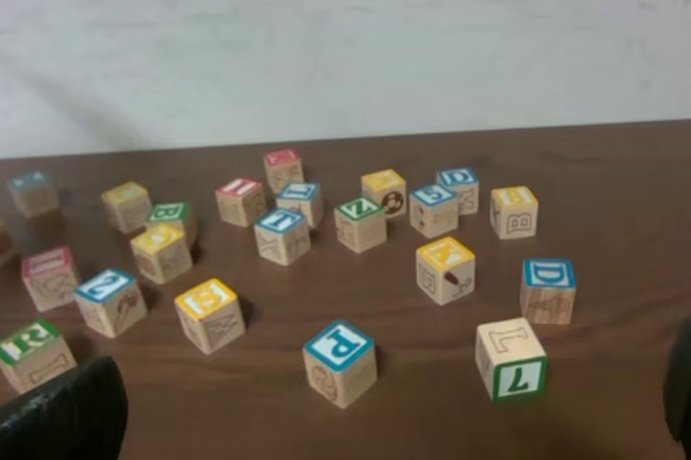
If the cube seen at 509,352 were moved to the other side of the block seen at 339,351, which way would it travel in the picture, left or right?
left

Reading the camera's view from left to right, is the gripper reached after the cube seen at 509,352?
no

